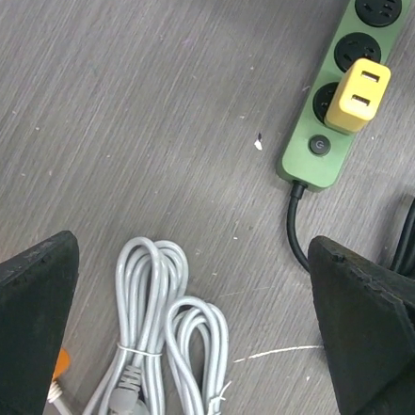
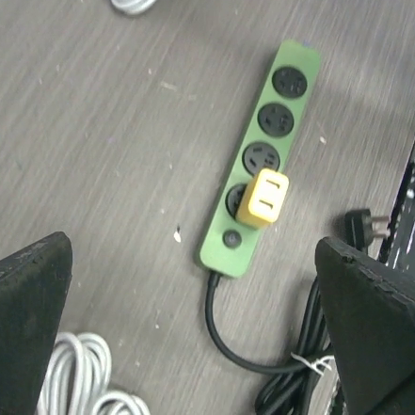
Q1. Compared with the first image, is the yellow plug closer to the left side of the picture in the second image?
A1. yes

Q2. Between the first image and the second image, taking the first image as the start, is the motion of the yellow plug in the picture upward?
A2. no

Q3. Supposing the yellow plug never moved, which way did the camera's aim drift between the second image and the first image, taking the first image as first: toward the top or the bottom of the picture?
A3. the top

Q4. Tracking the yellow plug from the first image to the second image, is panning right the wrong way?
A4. yes

